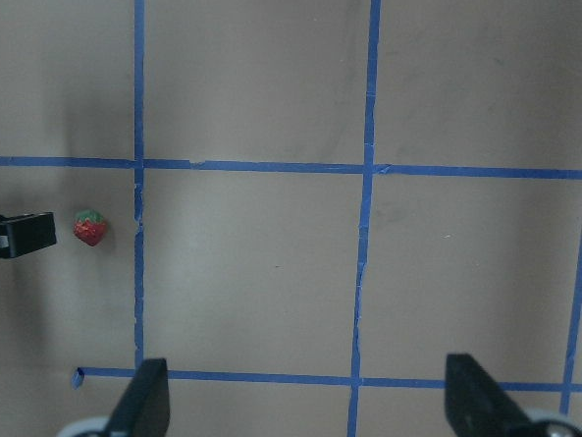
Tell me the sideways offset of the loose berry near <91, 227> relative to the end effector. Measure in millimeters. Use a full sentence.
Taken left-right from the claw, the loose berry near <91, 227> is located 197 millimeters to the left.
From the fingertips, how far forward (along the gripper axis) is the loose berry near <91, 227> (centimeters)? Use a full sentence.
Projected onto the approach axis, the distance from the fingertips to the loose berry near <91, 227> comes to 30.4 centimeters.
